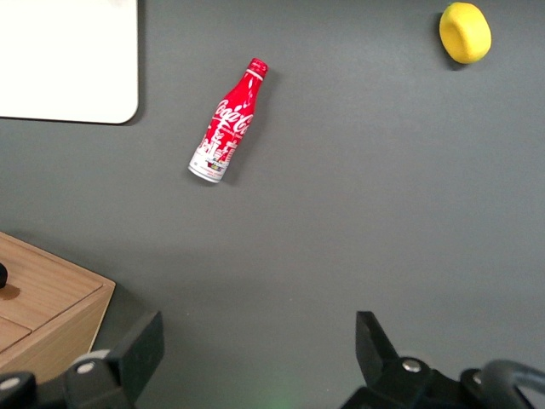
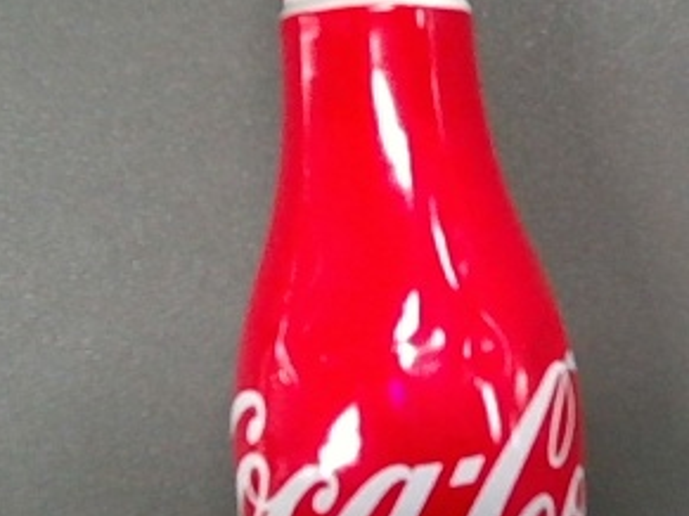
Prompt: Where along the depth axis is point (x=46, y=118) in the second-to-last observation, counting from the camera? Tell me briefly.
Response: About 0.517 metres from the camera.

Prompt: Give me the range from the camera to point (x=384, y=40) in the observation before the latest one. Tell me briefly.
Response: 0.485 metres from the camera.

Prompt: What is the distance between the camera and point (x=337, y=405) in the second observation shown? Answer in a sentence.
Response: That's 0.113 metres.

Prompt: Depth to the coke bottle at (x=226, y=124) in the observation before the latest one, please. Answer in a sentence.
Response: It's roughly 0.463 metres from the lens.

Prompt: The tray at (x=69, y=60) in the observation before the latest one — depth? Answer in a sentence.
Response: The depth is 0.503 metres.

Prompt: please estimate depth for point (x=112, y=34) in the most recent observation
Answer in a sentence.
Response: It's 0.162 metres away.

